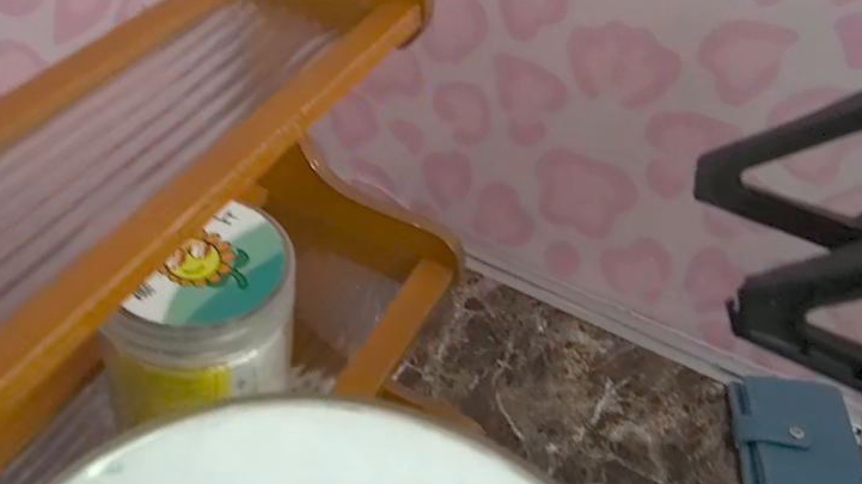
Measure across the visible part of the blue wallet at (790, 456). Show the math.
Actual size ≈ 8.7 cm
Opposite edges: (740, 465), (859, 445)
Size in pixels = sqrt((859 - 740)^2 + (465 - 445)^2) = 121 px
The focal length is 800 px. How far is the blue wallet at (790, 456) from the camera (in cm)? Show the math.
Depth = focal length * actual size / size in pixels = 800 * 8.7 / 121 = 57.5 cm
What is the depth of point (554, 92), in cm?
68.6
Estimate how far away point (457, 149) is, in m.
0.768
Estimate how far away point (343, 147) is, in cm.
84.3
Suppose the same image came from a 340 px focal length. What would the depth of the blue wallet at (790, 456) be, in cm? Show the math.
Depth = focal length * actual size / size in pixels = 340 * 8.7 / 121 = 24.4 cm
